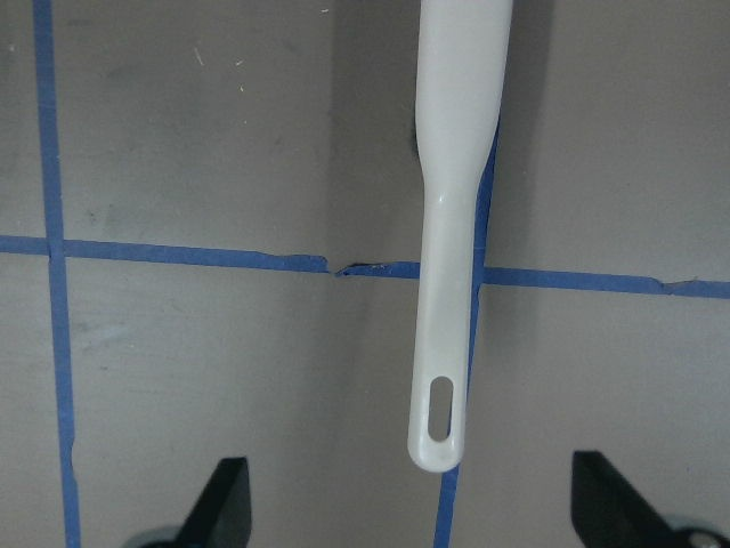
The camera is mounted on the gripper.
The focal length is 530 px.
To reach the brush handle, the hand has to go right.
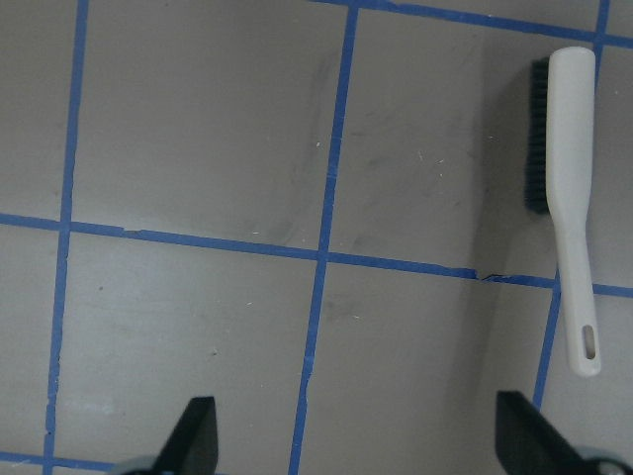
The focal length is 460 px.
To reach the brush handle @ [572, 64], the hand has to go right.
